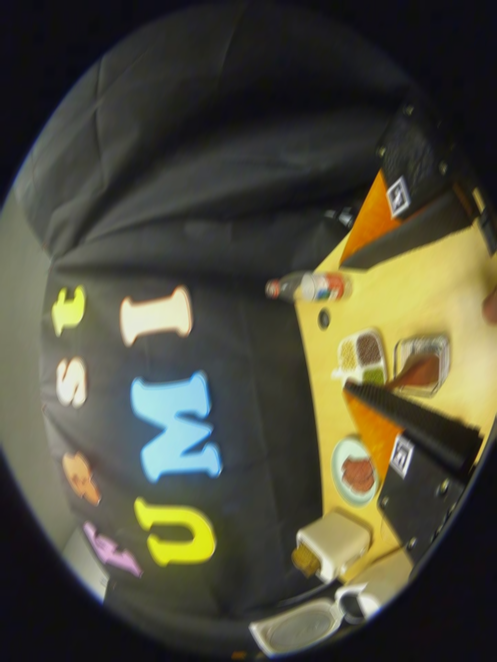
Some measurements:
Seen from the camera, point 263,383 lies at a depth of 719 mm.
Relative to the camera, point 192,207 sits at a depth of 619 mm.
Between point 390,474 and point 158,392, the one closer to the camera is point 390,474.
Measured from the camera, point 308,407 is 720 mm away.
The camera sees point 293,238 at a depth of 748 mm.
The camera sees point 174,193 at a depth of 581 mm.
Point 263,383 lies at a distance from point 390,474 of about 668 mm.
